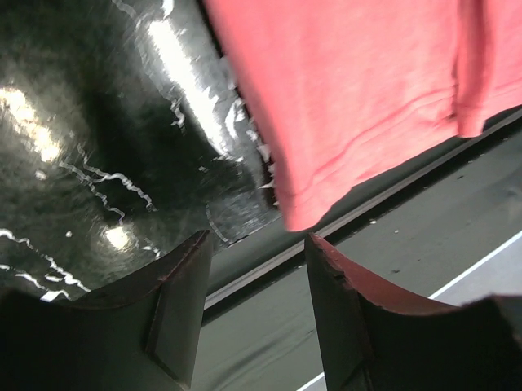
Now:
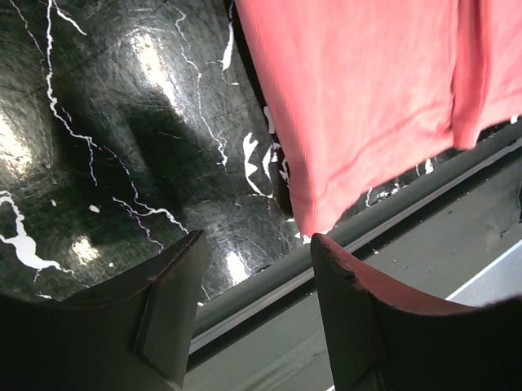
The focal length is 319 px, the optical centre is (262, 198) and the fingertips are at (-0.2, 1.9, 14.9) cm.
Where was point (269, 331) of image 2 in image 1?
[255, 306]
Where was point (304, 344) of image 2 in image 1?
[298, 320]
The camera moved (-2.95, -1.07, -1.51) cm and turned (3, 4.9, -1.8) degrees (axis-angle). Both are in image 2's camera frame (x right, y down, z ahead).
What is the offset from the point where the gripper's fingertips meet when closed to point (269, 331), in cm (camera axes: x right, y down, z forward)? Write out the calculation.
Same point in image 1: (255, 306)
Lens distortion: small
Without the rotation = (255, 306) rotated by (-3, -4.9, 1.8) degrees = (223, 325)
Parallax in x = 223 - 269 = -46 px
Pixels from centre = 223 - 262 = -39 px
Depth = (focal length * move right - pixels from centre * move ahead) / parallax = (319 * (-2.95) - (-39) * (-1.51)) / (-46) = (-941.05 - 58.89) / (-46) = -999.94 / (-46) = 21.7 cm
Right of the camera ≈ 0.5 cm
Down from the camera ≈ 9.2 cm
From the fingertips = (right, down, depth) - fingertips = (0.5, 9.2, 21.7) - (-0.2, 1.9, 14.9) = (0.7, 7.3, 6.8) cm
Would the fingertips close on that exact spot? no
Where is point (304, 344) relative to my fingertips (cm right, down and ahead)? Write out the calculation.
Same point in image 1: (298, 320)
Lens distortion: small
Without the rotation = (298, 320) rotated by (-3, -4.9, 1.8) degrees = (267, 339)
Parallax in x = 267 - 304 = -37 px
Pixels from centre = 267 - 262 = 5 px
Depth = (focal length * move right - pixels from centre * move ahead) / parallax = (319 * (-2.95) - 5 * (-1.51)) / (-37) = (-941.05 - (-7.55)) / (-37) = -933.5 / (-37) = 25.2 cm
Right of the camera ≈ 3.4 cm
Down from the camera ≈ 11.7 cm
From the fingertips = (right, down, depth) - fingertips = (3.4, 11.7, 25.2) - (-0.2, 1.9, 14.9) = (3.6, 9.8, 10.3) cm
Would the fingertips close on that exact spot? no
